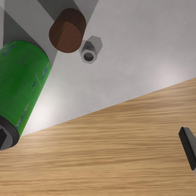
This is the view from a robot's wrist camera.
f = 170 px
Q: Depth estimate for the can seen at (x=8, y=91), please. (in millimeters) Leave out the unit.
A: 161
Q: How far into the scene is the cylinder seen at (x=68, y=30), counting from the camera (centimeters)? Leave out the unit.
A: 16.9
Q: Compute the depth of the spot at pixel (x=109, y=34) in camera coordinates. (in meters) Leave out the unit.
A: 0.211
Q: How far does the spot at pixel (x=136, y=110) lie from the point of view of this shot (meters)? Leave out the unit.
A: 0.302
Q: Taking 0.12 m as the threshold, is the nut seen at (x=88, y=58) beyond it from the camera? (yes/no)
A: Yes
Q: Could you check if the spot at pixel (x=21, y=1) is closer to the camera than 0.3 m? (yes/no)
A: Yes
